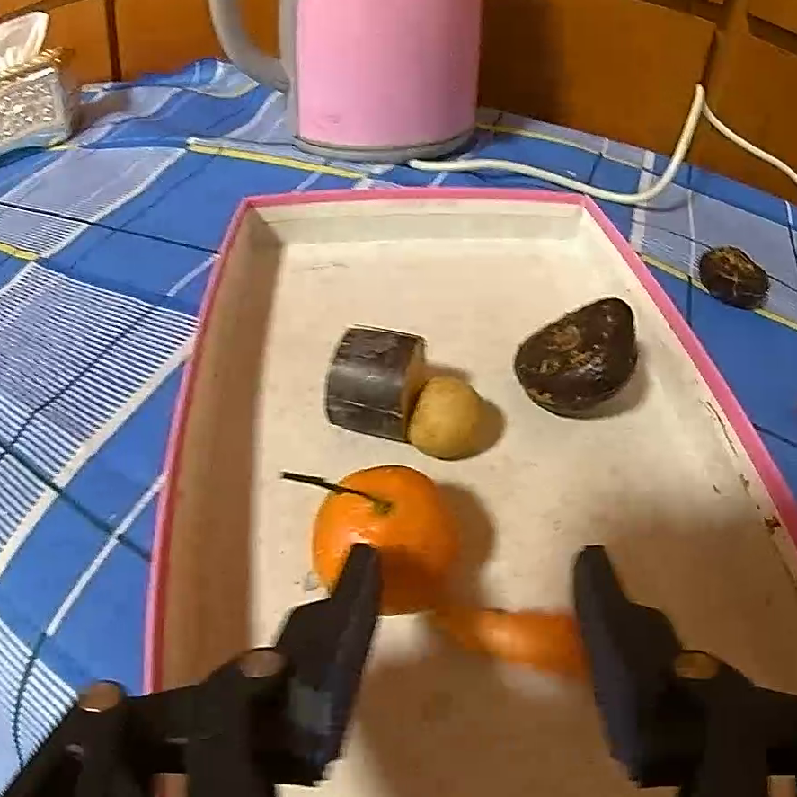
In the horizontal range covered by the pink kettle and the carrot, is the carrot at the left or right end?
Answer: Right
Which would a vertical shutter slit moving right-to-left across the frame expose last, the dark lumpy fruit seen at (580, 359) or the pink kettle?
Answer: The pink kettle
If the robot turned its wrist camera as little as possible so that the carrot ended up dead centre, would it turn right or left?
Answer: Right
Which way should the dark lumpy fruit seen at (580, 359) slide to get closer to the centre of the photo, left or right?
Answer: Left
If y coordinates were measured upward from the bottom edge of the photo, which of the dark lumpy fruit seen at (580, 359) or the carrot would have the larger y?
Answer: The dark lumpy fruit
